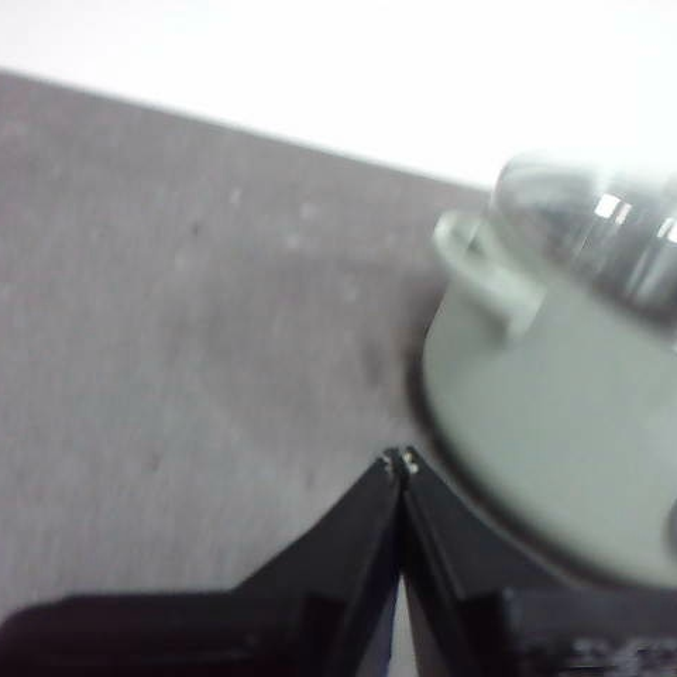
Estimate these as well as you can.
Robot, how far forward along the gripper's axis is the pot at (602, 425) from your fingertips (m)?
Estimated 0.13 meters.
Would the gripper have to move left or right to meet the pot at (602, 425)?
That's right.
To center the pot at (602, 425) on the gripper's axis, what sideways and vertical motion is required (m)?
Shift 0.09 meters to the right and 0.06 meters down.
